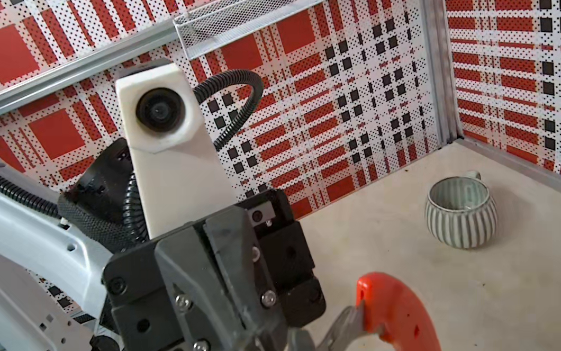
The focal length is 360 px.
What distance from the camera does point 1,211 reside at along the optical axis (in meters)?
0.283

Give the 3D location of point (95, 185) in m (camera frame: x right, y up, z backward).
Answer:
(-0.125, -0.006, -0.236)

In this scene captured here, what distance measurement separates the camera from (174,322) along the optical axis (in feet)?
0.573

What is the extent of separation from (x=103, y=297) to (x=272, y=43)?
1.752 feet

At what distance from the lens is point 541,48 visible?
0.583m

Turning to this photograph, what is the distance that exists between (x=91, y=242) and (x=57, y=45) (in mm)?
448

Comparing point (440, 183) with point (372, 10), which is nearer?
point (440, 183)

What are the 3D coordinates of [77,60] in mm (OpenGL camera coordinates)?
(-342, 182, -579)

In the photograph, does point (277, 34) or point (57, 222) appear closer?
point (57, 222)

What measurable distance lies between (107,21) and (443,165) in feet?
2.282

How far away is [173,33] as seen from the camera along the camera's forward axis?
23.20 inches

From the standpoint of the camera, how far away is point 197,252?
15.5 centimetres

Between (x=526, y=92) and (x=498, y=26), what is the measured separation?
12.1 centimetres

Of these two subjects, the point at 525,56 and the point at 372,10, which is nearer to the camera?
the point at 525,56

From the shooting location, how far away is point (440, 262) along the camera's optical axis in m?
0.567

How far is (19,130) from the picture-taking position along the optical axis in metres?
0.610

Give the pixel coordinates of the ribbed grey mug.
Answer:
(461, 207)

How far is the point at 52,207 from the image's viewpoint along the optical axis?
29.4cm
